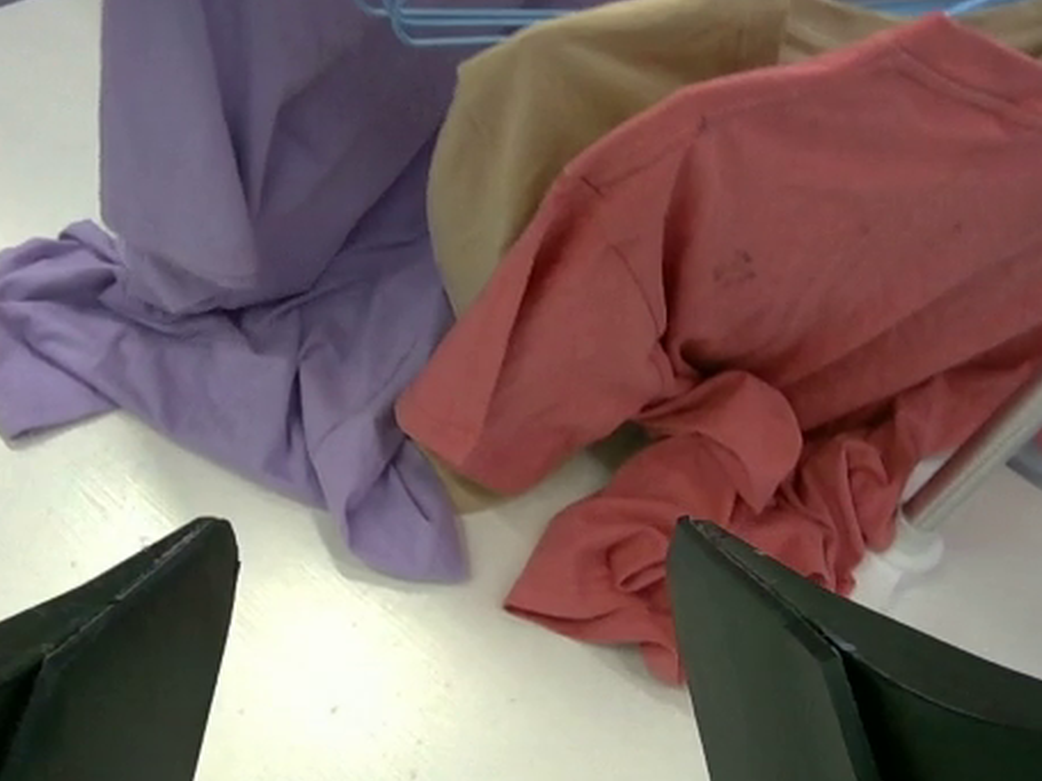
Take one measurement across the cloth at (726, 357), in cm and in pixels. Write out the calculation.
True size ≈ 35.5 cm
Opposite edges: (509, 598), (1007, 48)
Size in the image = sqrt((1007 - 509)^2 + (598 - 48)^2) = 742 px
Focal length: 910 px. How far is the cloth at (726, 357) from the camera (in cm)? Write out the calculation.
Depth = focal length * true size / size in the image = 910 * 35.5 / 742 = 43.5 cm
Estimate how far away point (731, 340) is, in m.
0.508
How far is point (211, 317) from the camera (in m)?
0.592
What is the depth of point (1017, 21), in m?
0.431
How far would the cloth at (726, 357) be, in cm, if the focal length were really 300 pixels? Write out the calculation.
Depth = focal length * true size / size in the image = 300 * 35.5 / 742 = 14.4 cm
